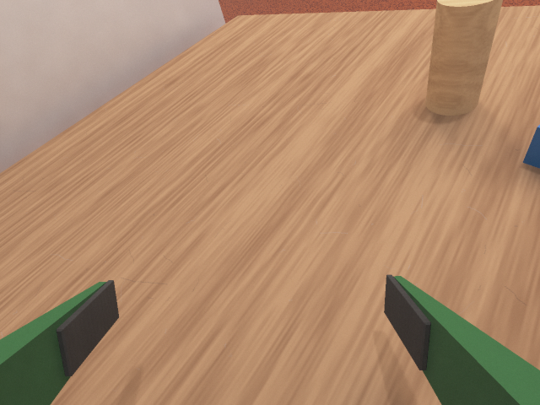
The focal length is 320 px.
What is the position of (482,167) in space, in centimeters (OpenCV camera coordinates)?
(13.2, -2.2, 20.0)

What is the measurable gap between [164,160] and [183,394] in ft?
0.655

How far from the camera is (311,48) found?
1.259 feet

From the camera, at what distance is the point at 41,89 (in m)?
0.405

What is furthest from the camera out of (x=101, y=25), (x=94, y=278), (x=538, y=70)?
(x=101, y=25)

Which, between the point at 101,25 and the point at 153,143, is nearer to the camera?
the point at 153,143

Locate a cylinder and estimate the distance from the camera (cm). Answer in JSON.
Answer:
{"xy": [460, 54], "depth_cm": 20.9}

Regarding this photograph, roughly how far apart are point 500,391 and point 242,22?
0.566 m

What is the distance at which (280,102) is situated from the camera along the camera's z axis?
0.315 meters

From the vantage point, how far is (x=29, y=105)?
15.75 inches

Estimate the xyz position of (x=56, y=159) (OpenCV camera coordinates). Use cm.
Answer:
(-23.0, -4.7, 34.8)

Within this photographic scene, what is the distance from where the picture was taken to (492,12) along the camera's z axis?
191mm

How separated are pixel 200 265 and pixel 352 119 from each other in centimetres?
16.9

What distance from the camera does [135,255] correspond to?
0.725ft

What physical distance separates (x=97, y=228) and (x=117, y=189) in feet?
0.142

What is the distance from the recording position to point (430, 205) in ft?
0.624

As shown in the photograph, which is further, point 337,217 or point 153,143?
point 153,143

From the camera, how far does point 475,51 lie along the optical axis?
20.6 centimetres
